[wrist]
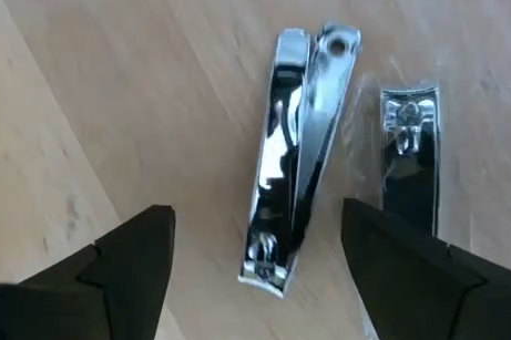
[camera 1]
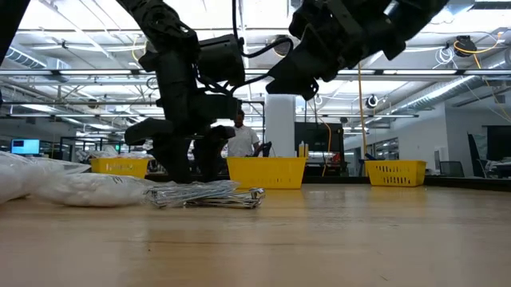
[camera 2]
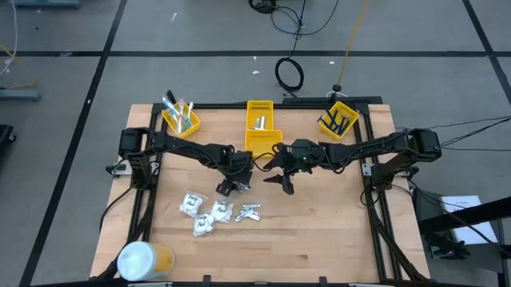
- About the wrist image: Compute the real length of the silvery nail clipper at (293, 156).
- 3.0 inches
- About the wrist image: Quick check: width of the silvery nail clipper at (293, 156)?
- 0.7 inches
